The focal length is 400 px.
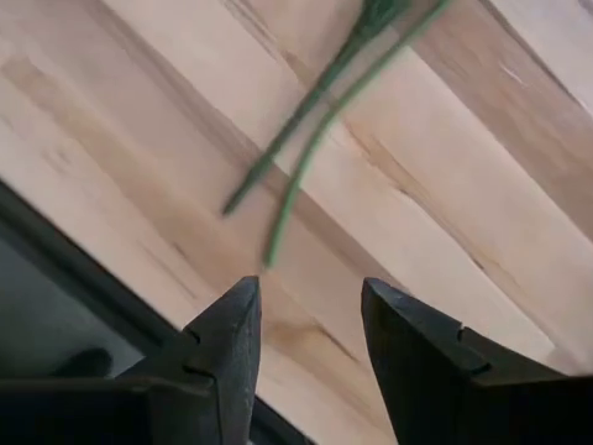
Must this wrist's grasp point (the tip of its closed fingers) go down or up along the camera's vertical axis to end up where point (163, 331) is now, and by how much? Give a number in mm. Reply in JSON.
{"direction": "down", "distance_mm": 37}

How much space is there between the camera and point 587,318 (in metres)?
0.23

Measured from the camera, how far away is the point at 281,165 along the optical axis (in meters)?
0.20

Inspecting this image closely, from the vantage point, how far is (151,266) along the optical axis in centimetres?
19.7

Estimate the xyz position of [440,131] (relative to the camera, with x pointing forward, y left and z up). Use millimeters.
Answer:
(208, -74, 47)

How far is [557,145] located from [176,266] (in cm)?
21.0

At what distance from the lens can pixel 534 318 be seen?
0.23m

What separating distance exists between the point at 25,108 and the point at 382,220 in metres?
0.18

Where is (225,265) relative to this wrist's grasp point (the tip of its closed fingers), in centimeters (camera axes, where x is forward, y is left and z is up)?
(9.2, 4.2, -0.3)

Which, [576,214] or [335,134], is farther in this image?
[576,214]

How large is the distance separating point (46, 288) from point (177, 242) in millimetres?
68

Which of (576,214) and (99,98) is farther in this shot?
(576,214)

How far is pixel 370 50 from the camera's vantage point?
199 mm

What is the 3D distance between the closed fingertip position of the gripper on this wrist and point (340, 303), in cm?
10.6

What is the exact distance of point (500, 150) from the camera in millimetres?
213

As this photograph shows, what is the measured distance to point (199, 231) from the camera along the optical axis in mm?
198

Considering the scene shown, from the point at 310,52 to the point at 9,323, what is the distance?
0.661 feet

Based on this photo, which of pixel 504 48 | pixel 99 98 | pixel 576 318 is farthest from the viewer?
pixel 576 318

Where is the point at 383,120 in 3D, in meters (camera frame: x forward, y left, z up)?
(0.203, -0.044, 0.051)

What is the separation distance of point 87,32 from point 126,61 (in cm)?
2.2

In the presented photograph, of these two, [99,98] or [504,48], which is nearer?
[99,98]

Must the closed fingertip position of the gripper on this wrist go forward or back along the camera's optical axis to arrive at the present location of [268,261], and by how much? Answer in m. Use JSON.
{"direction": "forward", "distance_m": 0.095}

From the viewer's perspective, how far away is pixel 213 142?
0.639 feet

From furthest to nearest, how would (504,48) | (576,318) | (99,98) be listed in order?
(576,318)
(504,48)
(99,98)

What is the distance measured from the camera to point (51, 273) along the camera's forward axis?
0.19 meters

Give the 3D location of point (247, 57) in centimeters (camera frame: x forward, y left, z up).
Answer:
(19.2, 2.4, 8.0)
